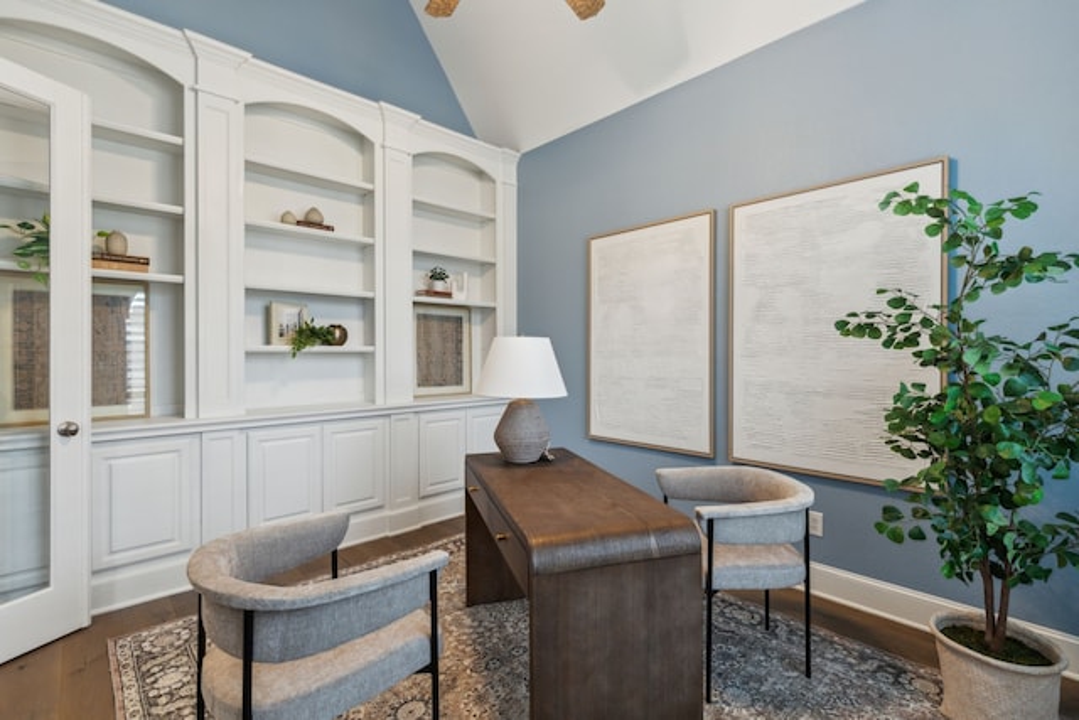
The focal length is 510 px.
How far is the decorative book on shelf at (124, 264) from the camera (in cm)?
256.3
